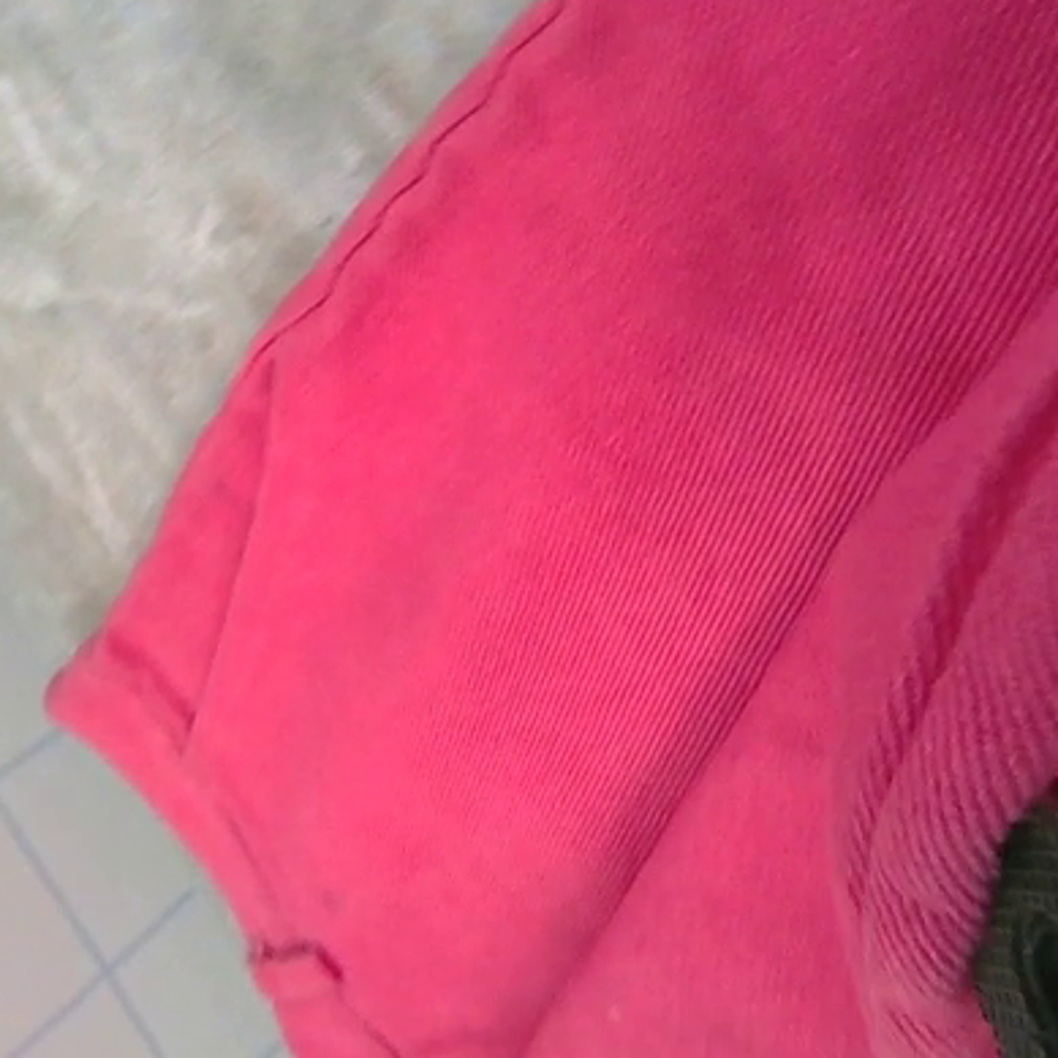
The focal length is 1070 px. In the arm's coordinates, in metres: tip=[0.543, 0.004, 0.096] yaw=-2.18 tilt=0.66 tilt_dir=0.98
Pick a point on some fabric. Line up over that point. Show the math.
Fabric: at (697, 412)
Spot straight below the gripper: (783, 472)
Offset right in the picture ~ -0.014 m
Offset up in the picture ~ 0.006 m
Picture right, in the arm's axes = (cos(yaw), sin(yaw)) = (cos(-2.18), sin(-2.18)) = (-0.572, -0.820)
Picture up, in the arm's axes = (-sin(yaw), cos(yaw)) = (0.820, -0.572)
Move = offset right * picture right + offset up * picture up = -0.014 * (-0.572, -0.820) + 0.006 * (0.820, -0.572) = (0.013, 0.008) m
Target = tip + move = (0.543, 0.004) + (0.013, 0.008) = (0.556, 0.012) m
Distance to move = sqrt(0.013**2 + 0.008**2) = 0.015 m
Already lined up (within 0.02 m)? 0.015 < 0.02, so yes
